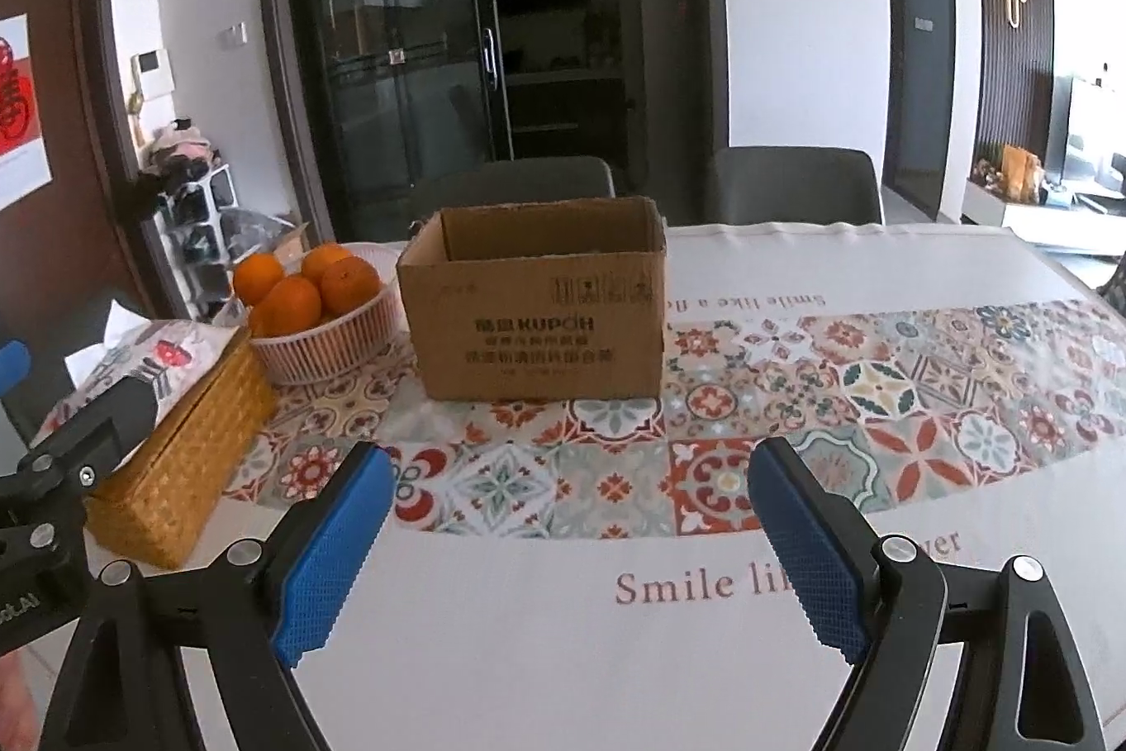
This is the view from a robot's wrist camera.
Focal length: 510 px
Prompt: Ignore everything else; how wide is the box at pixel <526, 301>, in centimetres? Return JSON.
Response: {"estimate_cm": 22.6}

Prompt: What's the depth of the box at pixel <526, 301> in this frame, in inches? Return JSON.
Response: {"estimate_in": 16.8}

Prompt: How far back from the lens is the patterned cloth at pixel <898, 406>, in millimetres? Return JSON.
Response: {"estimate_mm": 420}

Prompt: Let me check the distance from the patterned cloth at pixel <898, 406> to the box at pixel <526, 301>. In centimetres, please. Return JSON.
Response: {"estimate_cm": 37.4}

